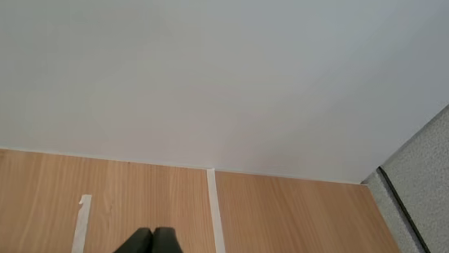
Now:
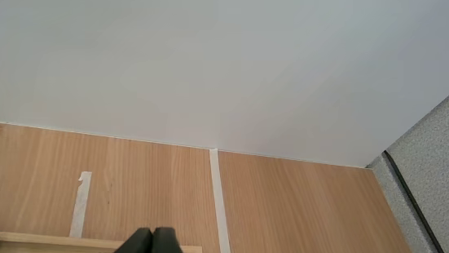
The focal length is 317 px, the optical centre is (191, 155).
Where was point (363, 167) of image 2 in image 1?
[359, 183]
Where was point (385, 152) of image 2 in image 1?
[380, 168]
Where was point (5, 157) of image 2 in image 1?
[7, 182]
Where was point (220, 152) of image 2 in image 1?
[217, 171]
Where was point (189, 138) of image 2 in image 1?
[186, 159]
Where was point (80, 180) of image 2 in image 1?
[80, 204]
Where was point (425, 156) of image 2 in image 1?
[418, 172]
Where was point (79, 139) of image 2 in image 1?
[79, 163]
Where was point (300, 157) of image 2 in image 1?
[296, 175]
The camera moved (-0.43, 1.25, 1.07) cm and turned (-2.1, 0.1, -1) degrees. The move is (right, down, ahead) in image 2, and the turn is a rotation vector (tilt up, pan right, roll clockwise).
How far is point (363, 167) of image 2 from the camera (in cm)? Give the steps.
Match in image 1: (359, 183)
Lens distortion: small
Without the rotation = (359, 183) rotated by (2.1, -0.1, 1) degrees = (357, 174)
Shift in y = 174 - 167 = 7 px, too small to triangulate
Depth ≈ 50.5 cm
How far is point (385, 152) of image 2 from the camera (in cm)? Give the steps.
Match in image 1: (380, 168)
Lens distortion: small
Without the rotation = (380, 168) rotated by (2.1, -0.1, 1) degrees = (379, 160)
Shift in y = 160 - 152 = 8 px, too small to triangulate
Depth ≈ 48.7 cm
